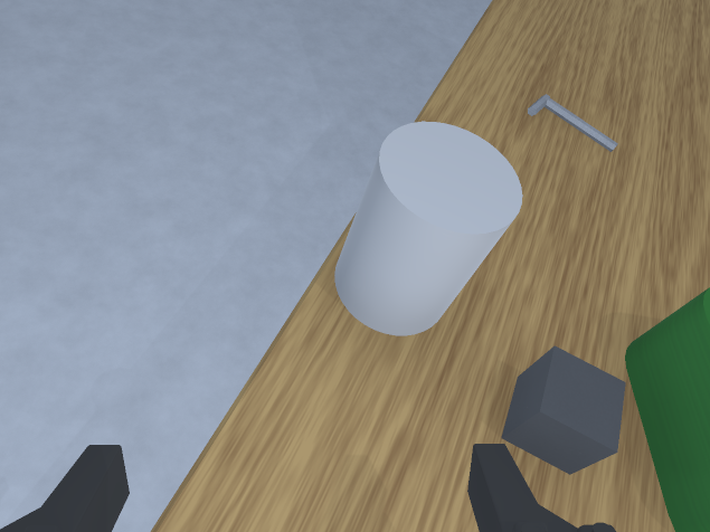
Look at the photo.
Please report the distance between the lens and the hex key at 571,121. Report lengths in millimetres.

approximately 353 millimetres

How far apart are the hex key at 571,121 and the cylinder at 424,226 in real space, point to point (millimetres)?

approximately 227 millimetres

Report the depth value at the cylinder at 424,226. Report lengths in millimetres.

approximately 177 millimetres

how much deeper in the frame is the surface at 187,54 than the cube at 566,411
Report lengths in millimetres.

approximately 1249 millimetres

How much distance separates the camera from the surface at 560,471 (millimetres)?

approximately 216 millimetres

If you measured from the camera, would the surface at 122,383 or the surface at 579,321 be closer?

the surface at 579,321

Estimate the camera's range to the surface at 50,9. Report lengths in millimetres.

approximately 1414 millimetres

What is the distance between the camera and the surface at 214,492 (millimetres)?

approximately 181 millimetres

